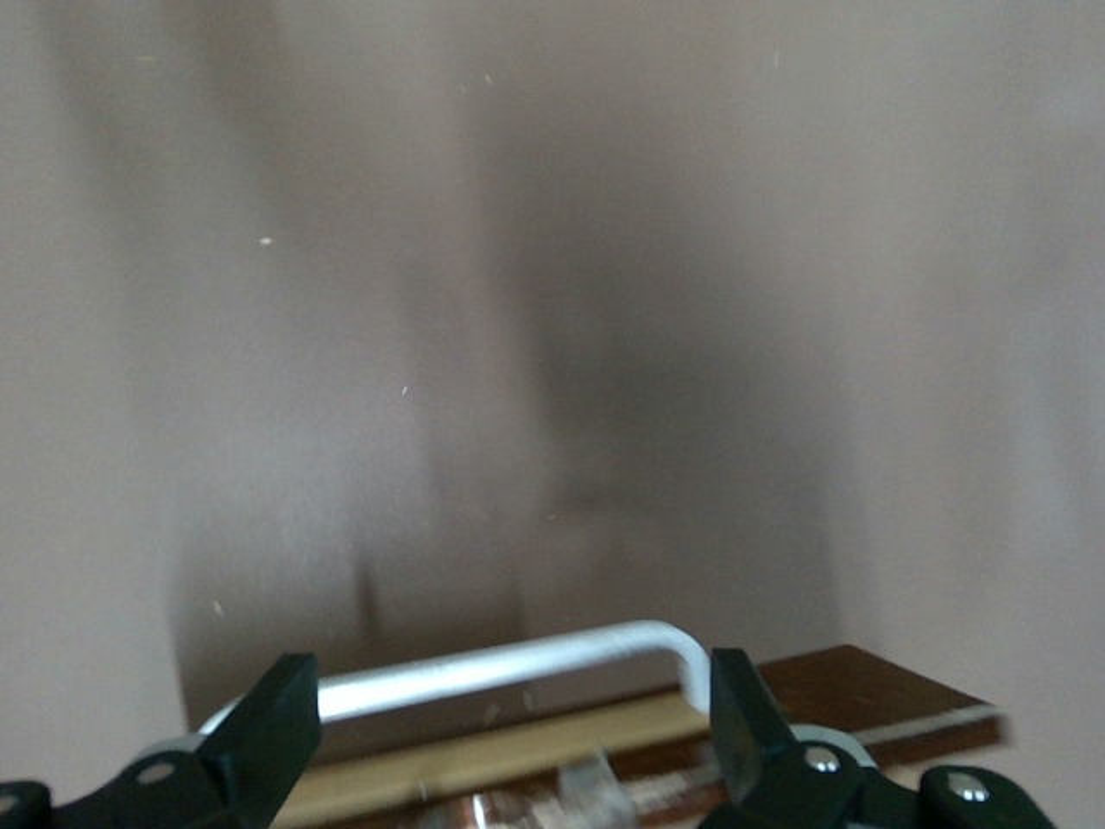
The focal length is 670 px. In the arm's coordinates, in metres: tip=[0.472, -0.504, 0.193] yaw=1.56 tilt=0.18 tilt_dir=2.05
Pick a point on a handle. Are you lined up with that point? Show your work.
Handle: pixel (342, 700)
Going straight down, the gripper lands at: (481, 536)
Gap right in the picture ≈ -0.061 m
Gap up in the picture ≈ -0.052 m
Picture right, in the arm's axes = (cos(yaw), sin(yaw)) = (cos(1.56), sin(1.56)) = (0.011, 1.000)
Picture up, in the arm's axes = (-sin(yaw), cos(yaw)) = (-1.000, 0.011)
Move = gap right × picture right + gap up × picture up = -0.061 × (0.011, 1.000) + (-0.052) × (-1.000, 0.011) = (0.051, -0.062) m
New position = tip + move = (0.472, -0.504) + (0.051, -0.062) = (0.523, -0.566) m
Distance to move = √(0.051² + (-0.062)²) = 0.080 m
Lined up (within 0.02 m)? 0.080 ≥ 0.02, so no
